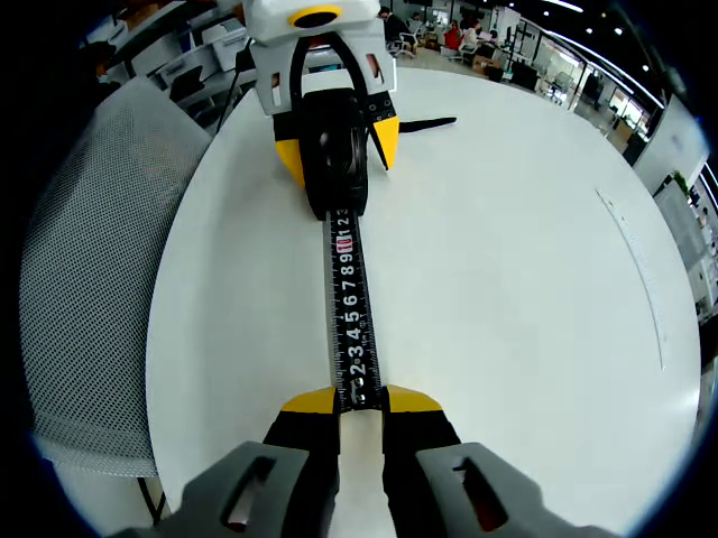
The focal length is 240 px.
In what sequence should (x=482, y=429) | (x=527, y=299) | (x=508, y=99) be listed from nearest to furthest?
(x=482, y=429) < (x=527, y=299) < (x=508, y=99)

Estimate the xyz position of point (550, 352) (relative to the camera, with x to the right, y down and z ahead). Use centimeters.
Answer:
(13.8, 5.6, 12.7)

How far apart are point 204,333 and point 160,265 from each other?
0.100 metres

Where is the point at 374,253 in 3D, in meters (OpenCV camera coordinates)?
(0.008, -0.016, 0.165)

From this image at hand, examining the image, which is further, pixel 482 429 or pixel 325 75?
pixel 325 75

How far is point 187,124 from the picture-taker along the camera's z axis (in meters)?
0.219

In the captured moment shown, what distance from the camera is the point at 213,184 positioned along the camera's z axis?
0.212 m

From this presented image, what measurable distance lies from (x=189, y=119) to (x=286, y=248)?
294 mm

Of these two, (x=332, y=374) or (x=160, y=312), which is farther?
(x=160, y=312)

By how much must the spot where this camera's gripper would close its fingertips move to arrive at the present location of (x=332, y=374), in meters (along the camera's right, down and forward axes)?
(-0.021, -0.006, -0.001)

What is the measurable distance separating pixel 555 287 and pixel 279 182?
265 mm

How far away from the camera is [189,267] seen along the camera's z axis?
165mm

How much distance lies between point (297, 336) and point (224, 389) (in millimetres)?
64

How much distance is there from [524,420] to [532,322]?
0.235ft

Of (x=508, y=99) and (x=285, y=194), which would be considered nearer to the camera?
(x=285, y=194)

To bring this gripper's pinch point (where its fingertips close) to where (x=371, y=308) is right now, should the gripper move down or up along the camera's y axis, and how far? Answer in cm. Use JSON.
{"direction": "up", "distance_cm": 4.2}

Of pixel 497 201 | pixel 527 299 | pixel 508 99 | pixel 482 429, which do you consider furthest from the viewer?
pixel 508 99

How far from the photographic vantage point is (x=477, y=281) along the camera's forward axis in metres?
0.154

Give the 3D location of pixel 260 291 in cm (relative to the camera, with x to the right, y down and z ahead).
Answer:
(-7.1, 1.1, 15.4)

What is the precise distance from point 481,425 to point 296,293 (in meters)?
0.149

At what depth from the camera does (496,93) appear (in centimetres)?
35.4

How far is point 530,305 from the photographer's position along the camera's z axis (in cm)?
14.4

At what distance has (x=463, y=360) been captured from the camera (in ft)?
0.430

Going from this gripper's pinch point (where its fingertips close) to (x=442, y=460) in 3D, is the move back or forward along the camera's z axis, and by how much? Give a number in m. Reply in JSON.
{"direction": "back", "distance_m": 0.076}

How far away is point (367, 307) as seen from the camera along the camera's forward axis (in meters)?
0.135

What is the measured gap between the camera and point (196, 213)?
193mm

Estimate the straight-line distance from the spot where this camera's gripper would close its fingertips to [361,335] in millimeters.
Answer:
30
